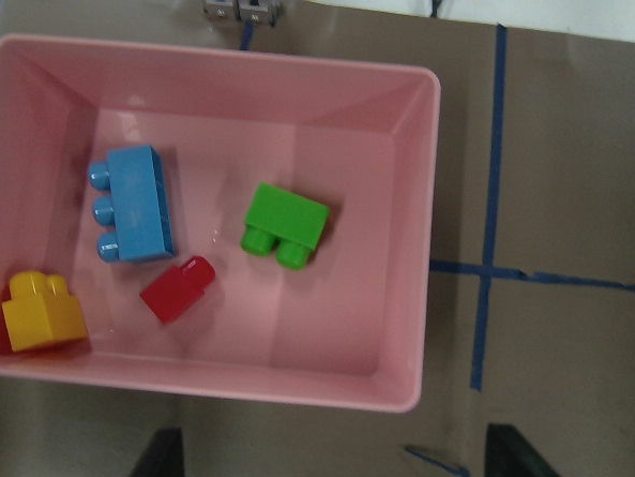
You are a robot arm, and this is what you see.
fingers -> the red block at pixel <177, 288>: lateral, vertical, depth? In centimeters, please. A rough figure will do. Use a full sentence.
To touch the red block at pixel <177, 288>, the robot must shift its gripper 11 cm to the left, 1 cm up and 24 cm forward.
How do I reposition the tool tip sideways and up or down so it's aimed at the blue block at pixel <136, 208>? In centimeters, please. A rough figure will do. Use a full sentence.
For the TCP to aim directly at the blue block at pixel <136, 208>, the required in-plane correction is 14 cm to the left and 7 cm up.
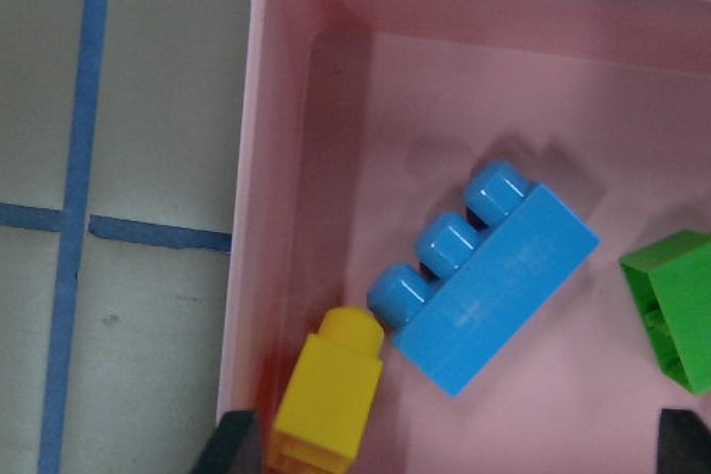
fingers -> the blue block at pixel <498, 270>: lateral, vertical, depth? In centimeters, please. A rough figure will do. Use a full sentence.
To touch the blue block at pixel <498, 270>, the robot must shift its gripper 2 cm to the right, 1 cm up and 12 cm forward.
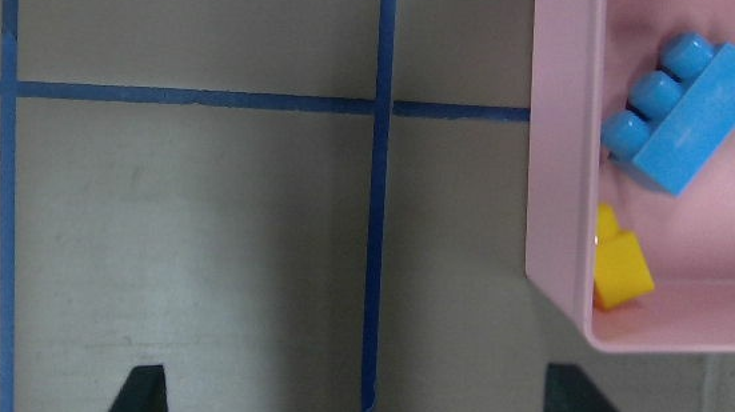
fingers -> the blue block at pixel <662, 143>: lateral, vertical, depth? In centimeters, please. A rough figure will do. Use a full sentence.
To touch the blue block at pixel <662, 143>, the robot must shift its gripper 21 cm to the right, 4 cm up and 25 cm forward.
